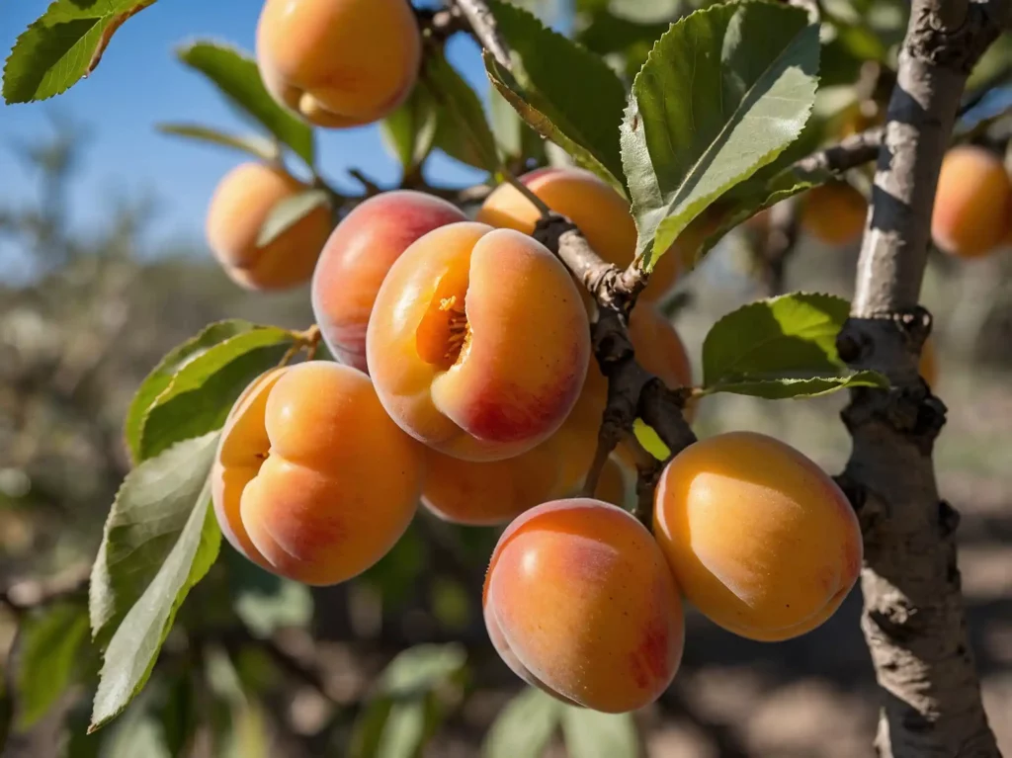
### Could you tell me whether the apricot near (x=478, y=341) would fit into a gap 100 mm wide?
Yes

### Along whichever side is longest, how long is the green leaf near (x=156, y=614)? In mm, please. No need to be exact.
Roughly 71 mm

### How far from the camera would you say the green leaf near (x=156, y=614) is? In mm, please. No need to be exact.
Roughly 282 mm

